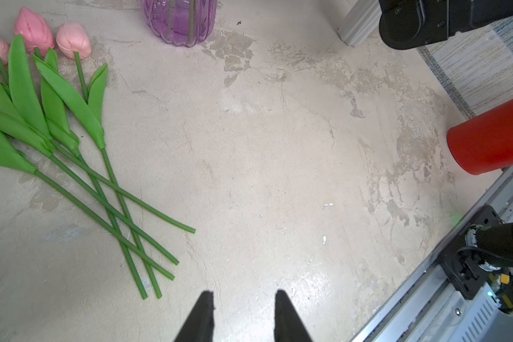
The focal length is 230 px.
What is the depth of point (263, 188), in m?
0.316
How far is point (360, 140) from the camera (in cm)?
40.8
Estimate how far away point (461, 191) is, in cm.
44.9
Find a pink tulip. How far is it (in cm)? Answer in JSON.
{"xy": [32, 26], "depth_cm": 25.5}
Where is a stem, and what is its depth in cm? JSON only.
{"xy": [46, 179], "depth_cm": 23.7}
